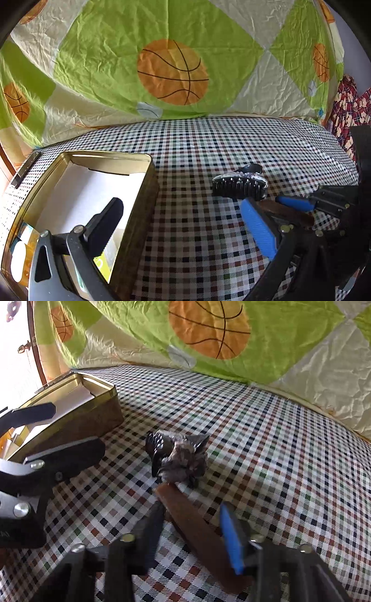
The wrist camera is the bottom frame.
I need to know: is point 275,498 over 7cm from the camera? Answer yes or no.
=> yes
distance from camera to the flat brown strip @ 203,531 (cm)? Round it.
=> Roughly 10cm from the viewpoint.
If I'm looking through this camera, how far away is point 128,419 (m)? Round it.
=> Approximately 0.22m.
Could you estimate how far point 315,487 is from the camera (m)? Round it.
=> Somewhere near 0.14m.
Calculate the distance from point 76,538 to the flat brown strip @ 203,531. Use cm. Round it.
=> roughly 11cm
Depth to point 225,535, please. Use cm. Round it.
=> Maybe 9cm.
